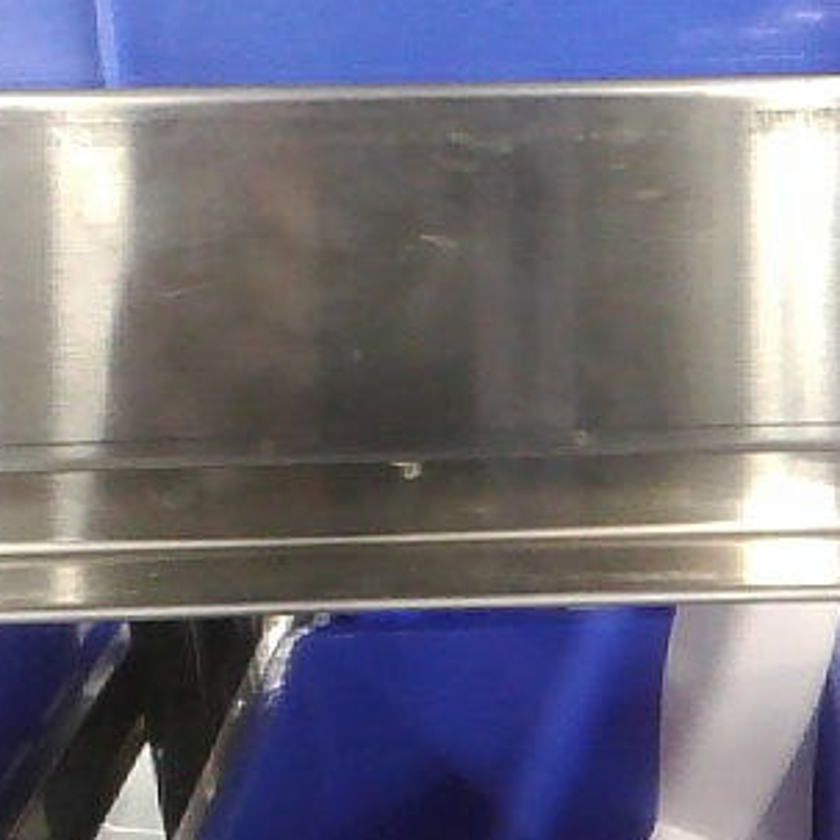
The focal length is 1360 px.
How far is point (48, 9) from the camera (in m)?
0.25
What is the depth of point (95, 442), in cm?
25.1
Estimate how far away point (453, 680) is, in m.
0.87
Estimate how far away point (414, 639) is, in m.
0.86
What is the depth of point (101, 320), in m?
0.25
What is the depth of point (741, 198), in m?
0.24
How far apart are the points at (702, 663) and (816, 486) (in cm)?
58.2
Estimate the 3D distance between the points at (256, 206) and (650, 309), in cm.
7.2
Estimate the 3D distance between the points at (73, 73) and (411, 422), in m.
0.09
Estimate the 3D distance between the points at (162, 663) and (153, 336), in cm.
105.6
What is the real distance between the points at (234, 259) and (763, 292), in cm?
9.5
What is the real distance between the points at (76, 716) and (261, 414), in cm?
92.9
